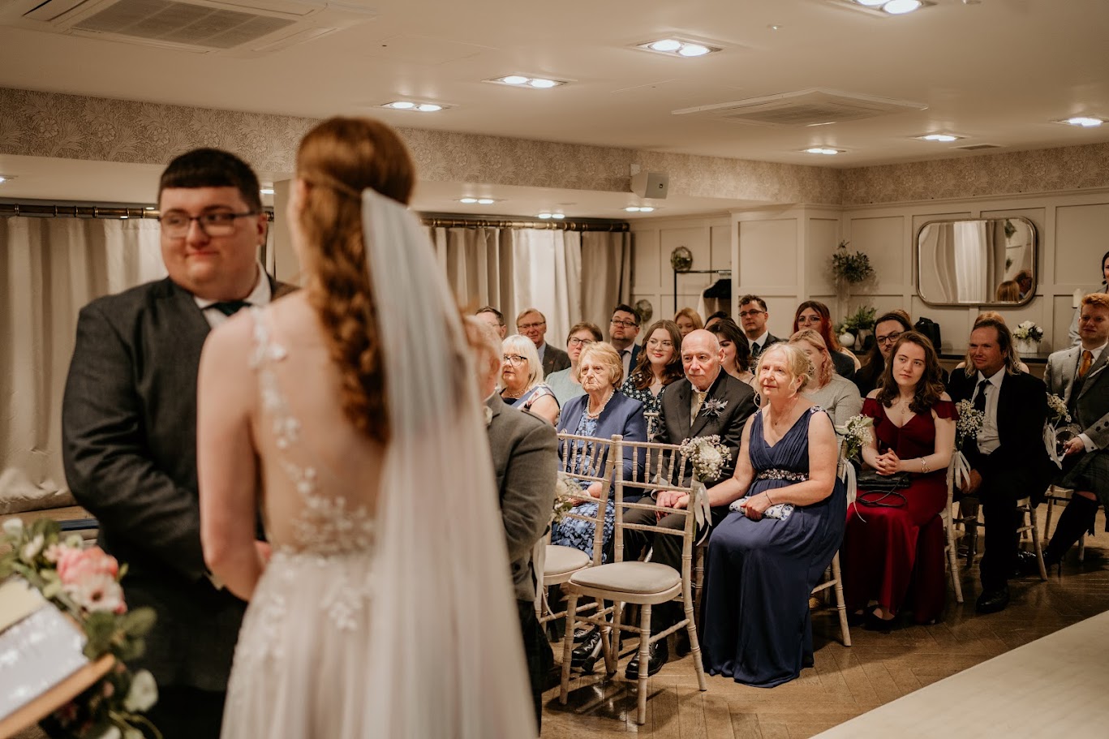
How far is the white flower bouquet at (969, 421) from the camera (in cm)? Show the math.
Endpoints: (963, 399), (963, 446)
Physical size ~ 23.7 cm
Apparent size = 446 - 399 = 47 px
Focal length ~ 1020 px
Depth = focal length * physical size / apparent size = 1020 * 23.7 / 47 = 514.3 cm
